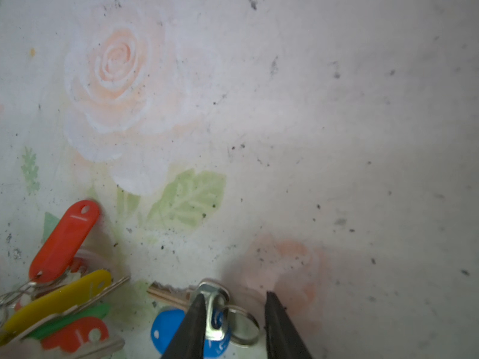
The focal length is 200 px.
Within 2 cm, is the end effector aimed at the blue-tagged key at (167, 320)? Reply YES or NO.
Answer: NO
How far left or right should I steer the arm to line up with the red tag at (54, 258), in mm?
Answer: It's 105 mm left.
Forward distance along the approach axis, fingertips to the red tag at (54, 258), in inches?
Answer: 1.1 in.
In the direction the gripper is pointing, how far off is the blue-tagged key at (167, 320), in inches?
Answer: Estimated 0.4 in.
